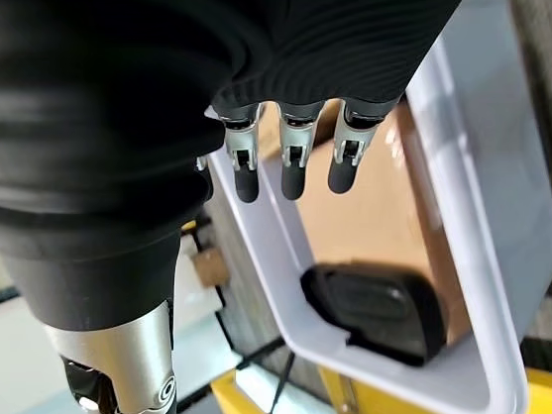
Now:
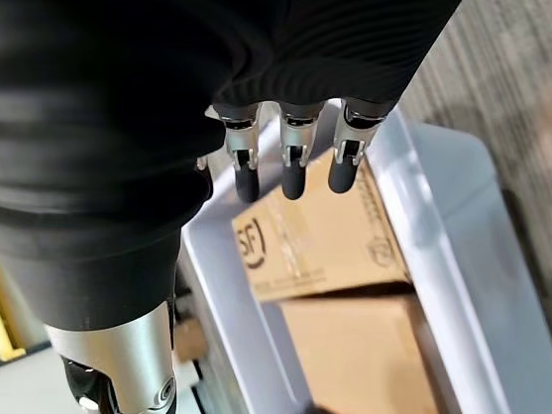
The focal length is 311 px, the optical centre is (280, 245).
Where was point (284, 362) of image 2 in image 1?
[286, 230]
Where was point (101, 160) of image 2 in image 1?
on the gripper
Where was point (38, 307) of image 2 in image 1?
on the gripper
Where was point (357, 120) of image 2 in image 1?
on the gripper
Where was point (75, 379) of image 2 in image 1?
on the gripper
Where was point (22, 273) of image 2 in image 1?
on the gripper
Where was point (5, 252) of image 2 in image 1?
on the gripper
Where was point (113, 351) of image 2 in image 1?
on the gripper
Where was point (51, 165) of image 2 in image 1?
on the gripper
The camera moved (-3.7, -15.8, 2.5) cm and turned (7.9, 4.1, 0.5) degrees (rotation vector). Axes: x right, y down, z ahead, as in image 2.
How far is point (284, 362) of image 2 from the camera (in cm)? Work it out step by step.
Match in image 1: (286, 230)
Lens distortion: small
With the camera's turn undone = (286, 230) rotated by (-7.9, -4.1, -0.5) degrees = (264, 273)
Disparity in y = 273 - 362 = -89 px
Pixels from centre = 273 - 245 = 28 px
Depth = (focal length * move down - pixels from centre * move ahead) / disparity = (311 * (-15.8) - 28 * 2.5) / (-89) = (-4913.8 - 70) / (-89) = -4983.8 / (-89) = 56.0 cm
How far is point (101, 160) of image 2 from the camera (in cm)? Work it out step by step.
Match in image 1: it moves with the camera, so can't triangulate
Estimated depth: about 4.8 cm
